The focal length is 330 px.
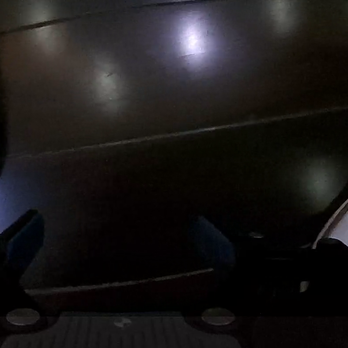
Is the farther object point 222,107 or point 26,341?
point 222,107

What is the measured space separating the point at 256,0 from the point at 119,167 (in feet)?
0.691

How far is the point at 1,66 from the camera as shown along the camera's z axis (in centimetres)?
25.7

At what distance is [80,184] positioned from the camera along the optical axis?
0.270m

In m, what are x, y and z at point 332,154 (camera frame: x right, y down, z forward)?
(0.159, -0.016, 0.299)

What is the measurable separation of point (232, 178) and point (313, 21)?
0.617 feet

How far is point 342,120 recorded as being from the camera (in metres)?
0.301

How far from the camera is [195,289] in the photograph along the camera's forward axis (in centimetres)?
28.3

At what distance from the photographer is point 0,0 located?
0.254 metres

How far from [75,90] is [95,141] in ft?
0.158

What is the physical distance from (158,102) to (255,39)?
0.114 meters

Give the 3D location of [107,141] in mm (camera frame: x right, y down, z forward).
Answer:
(-55, -27, 272)

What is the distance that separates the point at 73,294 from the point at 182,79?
0.704 feet

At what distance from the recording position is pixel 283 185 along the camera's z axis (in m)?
0.292

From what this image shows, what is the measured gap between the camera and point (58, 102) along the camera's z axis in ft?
0.871

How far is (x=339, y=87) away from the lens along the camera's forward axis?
0.986ft

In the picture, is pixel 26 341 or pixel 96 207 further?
pixel 96 207

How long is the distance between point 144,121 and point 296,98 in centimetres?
14.7

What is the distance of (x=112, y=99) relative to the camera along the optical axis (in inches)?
10.69

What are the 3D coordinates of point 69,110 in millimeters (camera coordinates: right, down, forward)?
(-89, -53, 267)
